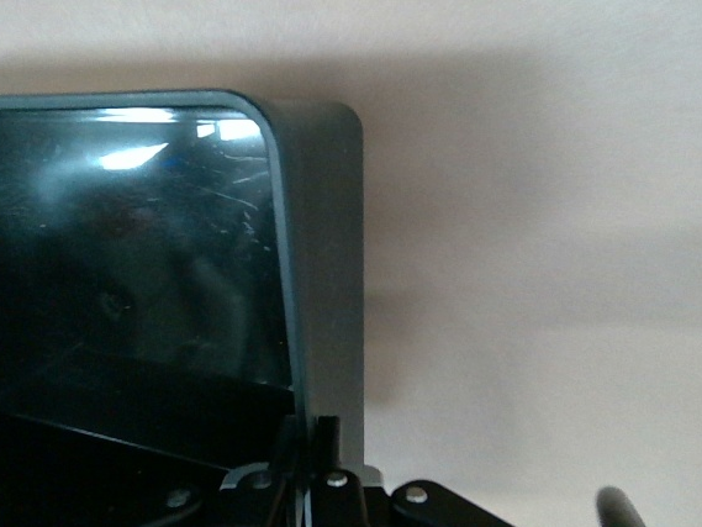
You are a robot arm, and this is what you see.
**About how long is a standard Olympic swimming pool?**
A standard Olympic swimming pool is 50 metres long.

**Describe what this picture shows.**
A dark, round-cornered object with a shiny, scratched surface sits against a pale background, with black gripper parts and metal screws at the bottom edge.

**Camera-to-spot at column 133, row 111 range?**
21.3 cm

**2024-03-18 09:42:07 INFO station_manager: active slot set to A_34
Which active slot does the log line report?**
A_34

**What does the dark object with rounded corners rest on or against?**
The dark object is on or against a plain, pale surface.

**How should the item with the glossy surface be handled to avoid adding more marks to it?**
Gently, without scraping the shiny surface

